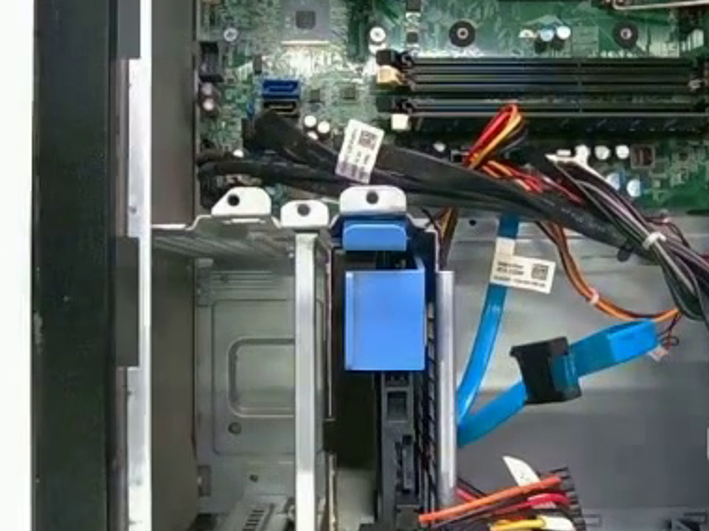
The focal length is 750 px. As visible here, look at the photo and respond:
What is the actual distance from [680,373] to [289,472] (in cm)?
19.0

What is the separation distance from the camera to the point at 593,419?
13.66 inches

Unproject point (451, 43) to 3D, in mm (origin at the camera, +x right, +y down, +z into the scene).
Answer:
(44, -101, 338)

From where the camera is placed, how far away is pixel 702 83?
325mm

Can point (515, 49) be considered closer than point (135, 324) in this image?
No

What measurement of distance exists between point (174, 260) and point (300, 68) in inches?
4.21

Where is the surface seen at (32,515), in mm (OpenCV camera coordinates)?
(-76, 59, 176)

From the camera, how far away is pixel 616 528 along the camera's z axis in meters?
0.341

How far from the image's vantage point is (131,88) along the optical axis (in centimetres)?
18.5

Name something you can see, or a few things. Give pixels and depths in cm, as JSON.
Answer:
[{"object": "disk", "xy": [386, 318], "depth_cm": 19.4}]

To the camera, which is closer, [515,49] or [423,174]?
[423,174]

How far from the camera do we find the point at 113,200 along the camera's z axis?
181mm

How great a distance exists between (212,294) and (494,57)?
0.168 metres

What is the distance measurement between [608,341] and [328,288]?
2.89 inches

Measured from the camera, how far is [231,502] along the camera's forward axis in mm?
345

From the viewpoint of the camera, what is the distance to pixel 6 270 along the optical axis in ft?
1.170

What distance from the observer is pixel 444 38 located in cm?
33.8

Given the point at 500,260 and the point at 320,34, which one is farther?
the point at 320,34
